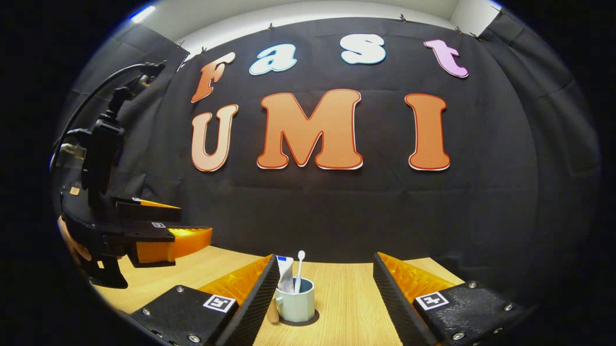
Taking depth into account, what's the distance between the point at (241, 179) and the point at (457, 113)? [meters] 0.83
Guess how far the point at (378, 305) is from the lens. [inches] 11
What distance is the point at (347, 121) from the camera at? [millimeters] 553
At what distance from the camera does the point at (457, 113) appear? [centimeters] 44
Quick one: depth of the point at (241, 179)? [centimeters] 68
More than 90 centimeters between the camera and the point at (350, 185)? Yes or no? no
